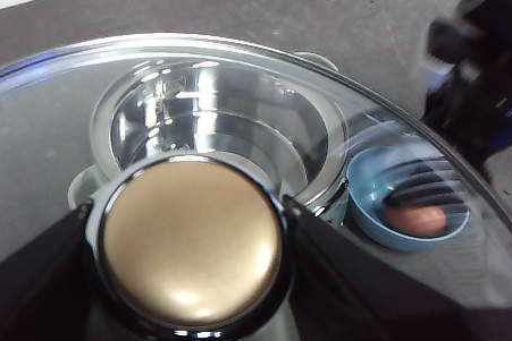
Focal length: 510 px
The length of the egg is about 2.0 inches.
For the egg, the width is 1.1 inches.
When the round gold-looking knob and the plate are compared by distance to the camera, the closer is the round gold-looking knob.
